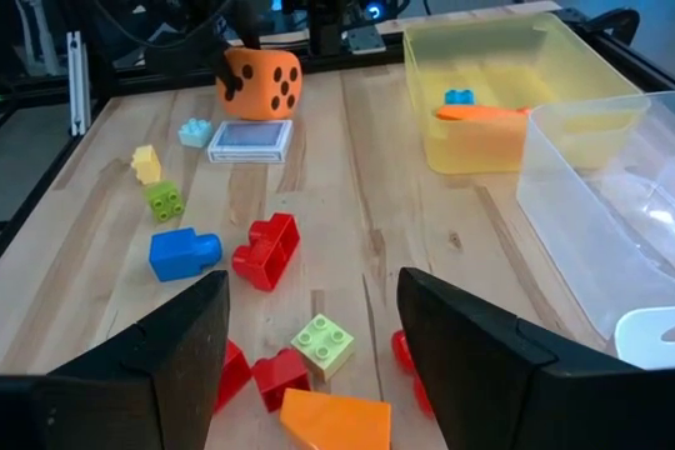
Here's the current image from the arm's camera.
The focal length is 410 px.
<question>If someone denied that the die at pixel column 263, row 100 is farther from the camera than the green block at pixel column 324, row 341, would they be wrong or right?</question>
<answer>Wrong.</answer>
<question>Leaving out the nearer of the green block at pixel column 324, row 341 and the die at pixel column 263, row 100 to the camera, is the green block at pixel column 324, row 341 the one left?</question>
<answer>No.</answer>
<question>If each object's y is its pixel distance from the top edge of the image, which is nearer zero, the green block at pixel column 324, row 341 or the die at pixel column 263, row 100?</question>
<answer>The die.</answer>
